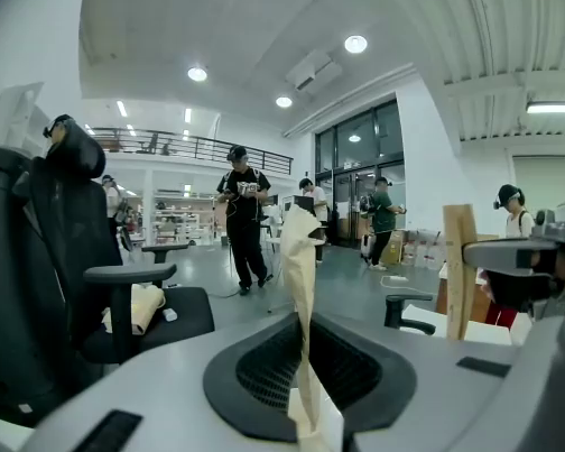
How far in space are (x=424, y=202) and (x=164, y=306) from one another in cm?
423.7

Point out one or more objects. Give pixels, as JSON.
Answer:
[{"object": "black office chair", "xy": [80, 269]}]

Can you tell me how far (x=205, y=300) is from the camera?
74.4 cm

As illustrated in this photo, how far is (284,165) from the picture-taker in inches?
261.42

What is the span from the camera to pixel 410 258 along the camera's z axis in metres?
2.829

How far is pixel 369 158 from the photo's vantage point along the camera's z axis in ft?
14.361

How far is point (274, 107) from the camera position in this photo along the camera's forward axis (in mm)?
5630

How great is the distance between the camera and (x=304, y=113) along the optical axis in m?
5.692

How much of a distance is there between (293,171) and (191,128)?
4.165m

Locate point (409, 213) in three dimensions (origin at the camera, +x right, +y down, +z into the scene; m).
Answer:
(2.783, -0.293, 3.120)

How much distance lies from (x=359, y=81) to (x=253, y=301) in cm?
599.1

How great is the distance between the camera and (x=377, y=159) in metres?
4.103

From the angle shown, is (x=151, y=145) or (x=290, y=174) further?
(x=290, y=174)

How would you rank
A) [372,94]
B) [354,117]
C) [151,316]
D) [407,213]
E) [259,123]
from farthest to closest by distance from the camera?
[259,123] > [354,117] > [372,94] > [407,213] > [151,316]

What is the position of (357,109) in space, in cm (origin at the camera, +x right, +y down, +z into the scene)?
(217.5, -356.8, 424.5)

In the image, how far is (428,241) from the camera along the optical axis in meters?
2.550

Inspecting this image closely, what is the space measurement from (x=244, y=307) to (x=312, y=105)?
656.5 centimetres

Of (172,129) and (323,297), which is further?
(172,129)
